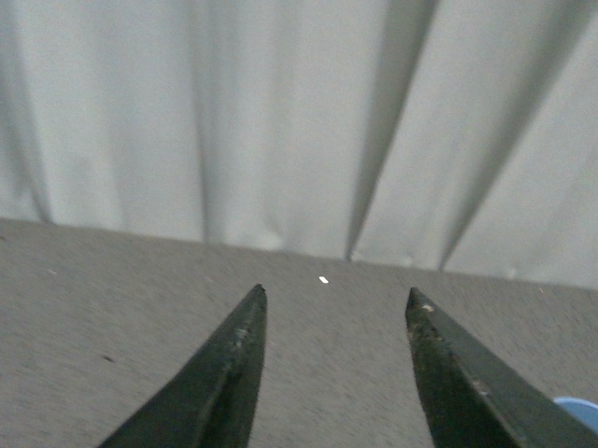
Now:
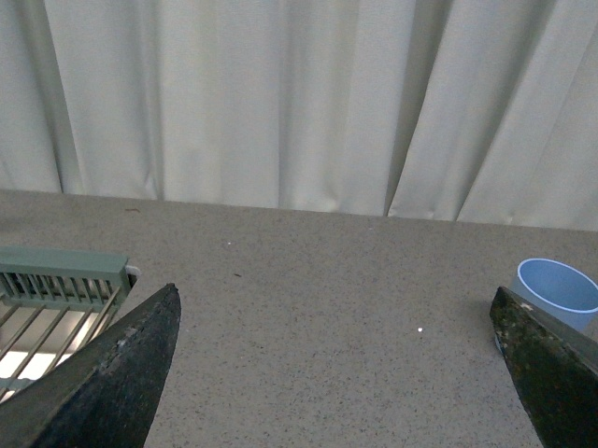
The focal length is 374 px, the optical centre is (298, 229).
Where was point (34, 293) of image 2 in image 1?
out of view
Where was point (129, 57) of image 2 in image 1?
out of view
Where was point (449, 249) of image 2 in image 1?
hidden
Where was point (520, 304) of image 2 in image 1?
on the gripper
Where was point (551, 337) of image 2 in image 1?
on the gripper
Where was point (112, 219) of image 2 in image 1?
out of view
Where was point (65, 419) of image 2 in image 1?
on the gripper
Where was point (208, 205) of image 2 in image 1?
[108, 234]
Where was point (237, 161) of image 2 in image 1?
[142, 177]
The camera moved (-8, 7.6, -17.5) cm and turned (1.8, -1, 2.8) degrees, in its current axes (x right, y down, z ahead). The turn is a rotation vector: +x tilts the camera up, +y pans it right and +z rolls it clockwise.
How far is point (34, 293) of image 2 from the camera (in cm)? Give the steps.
Same point in image 1: out of view, so can't triangulate
Estimated depth ≈ 51.4 cm
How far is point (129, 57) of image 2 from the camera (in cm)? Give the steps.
Same point in image 1: out of view, so can't triangulate
Estimated depth ≈ 55.3 cm
